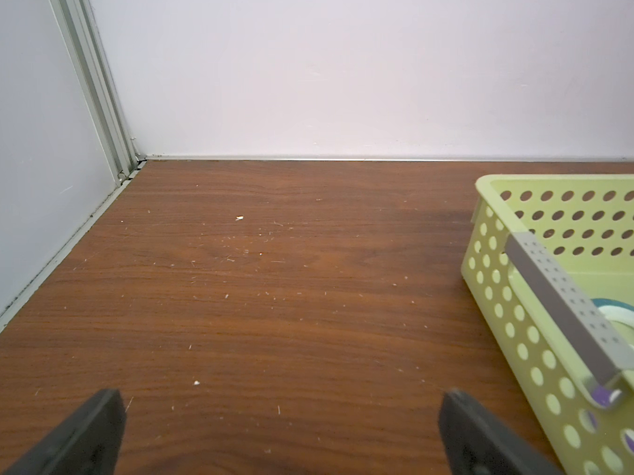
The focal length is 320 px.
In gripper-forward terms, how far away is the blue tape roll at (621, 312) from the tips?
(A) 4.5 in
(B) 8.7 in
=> (A) 4.5 in
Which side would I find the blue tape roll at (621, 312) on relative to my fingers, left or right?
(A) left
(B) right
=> (B) right
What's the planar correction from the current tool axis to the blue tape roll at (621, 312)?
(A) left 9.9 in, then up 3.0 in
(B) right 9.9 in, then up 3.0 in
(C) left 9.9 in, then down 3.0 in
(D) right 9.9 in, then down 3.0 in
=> (D) right 9.9 in, then down 3.0 in
